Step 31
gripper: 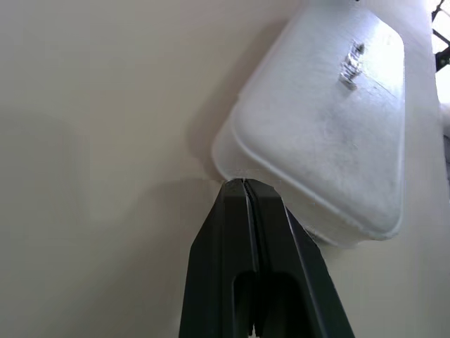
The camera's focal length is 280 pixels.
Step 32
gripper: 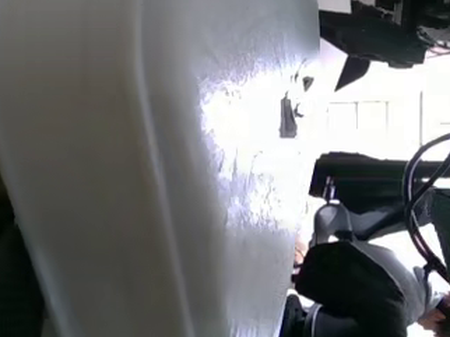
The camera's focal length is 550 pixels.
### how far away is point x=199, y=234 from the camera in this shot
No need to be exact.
7 centimeters

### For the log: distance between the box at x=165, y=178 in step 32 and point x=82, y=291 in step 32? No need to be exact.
2 centimeters

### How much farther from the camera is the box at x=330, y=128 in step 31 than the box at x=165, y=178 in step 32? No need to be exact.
5 centimeters

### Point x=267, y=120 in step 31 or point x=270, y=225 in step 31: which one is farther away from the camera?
point x=267, y=120 in step 31

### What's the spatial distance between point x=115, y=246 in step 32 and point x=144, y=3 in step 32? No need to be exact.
3 centimeters

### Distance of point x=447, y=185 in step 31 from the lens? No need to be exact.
22 centimeters

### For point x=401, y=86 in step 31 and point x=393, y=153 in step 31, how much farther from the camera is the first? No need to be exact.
3 centimeters

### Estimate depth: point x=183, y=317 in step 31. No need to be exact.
5 centimeters

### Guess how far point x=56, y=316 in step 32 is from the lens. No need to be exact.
8 centimeters

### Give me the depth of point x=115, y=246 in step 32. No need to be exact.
7 centimeters

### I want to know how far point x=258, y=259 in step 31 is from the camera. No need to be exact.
6 centimeters

